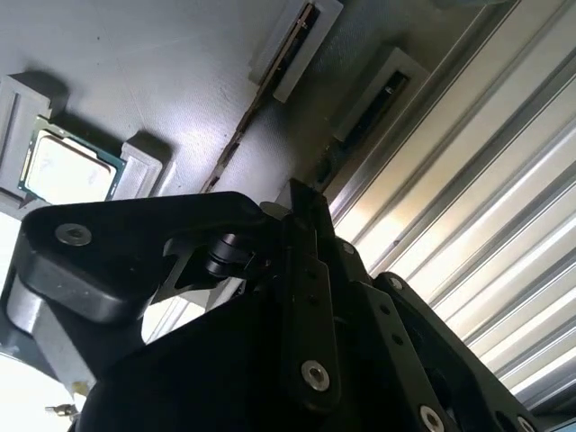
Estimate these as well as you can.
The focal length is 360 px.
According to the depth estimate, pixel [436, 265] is 190 mm from the camera.
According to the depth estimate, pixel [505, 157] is 161 mm from the camera.
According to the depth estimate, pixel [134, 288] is 70 mm from the camera.
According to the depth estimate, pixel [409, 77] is 118 mm from the camera.
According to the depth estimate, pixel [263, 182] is 159 mm from the camera.
